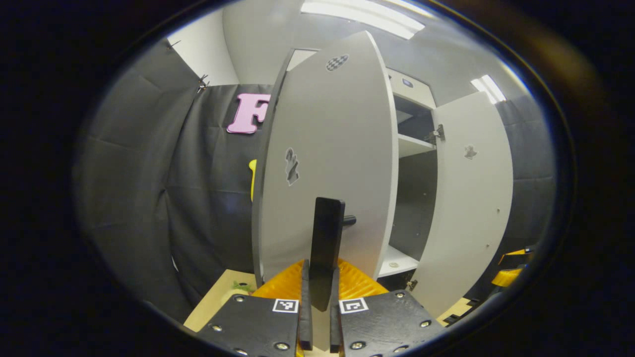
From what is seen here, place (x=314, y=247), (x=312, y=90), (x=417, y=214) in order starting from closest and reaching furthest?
1. (x=314, y=247)
2. (x=312, y=90)
3. (x=417, y=214)

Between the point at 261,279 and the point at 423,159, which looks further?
the point at 423,159

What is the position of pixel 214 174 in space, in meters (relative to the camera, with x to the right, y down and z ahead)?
(-0.337, -0.025, 0.448)

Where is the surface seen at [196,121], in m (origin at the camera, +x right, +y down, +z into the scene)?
(-0.443, -0.251, 0.424)

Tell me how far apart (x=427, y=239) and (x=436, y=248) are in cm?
3.4

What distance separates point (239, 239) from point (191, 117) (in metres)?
0.543

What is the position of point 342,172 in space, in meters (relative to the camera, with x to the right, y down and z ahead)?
(0.023, -0.009, 0.144)

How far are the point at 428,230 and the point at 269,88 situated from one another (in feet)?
2.427

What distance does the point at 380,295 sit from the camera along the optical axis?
6.3 centimetres

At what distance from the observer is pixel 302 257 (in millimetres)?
154

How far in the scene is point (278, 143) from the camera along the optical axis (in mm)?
187

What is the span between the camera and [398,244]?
1.120 feet

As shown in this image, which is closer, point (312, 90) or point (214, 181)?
point (312, 90)

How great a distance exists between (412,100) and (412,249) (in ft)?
1.257

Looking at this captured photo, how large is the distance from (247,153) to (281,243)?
1.352ft

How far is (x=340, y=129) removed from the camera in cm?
14.8

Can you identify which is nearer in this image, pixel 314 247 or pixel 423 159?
pixel 314 247

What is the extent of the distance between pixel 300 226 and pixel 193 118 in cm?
60.9

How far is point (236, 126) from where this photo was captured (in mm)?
476

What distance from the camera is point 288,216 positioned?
0.169m

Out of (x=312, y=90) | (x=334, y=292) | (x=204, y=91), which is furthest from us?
(x=204, y=91)

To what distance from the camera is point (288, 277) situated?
98mm

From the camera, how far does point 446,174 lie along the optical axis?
235 mm
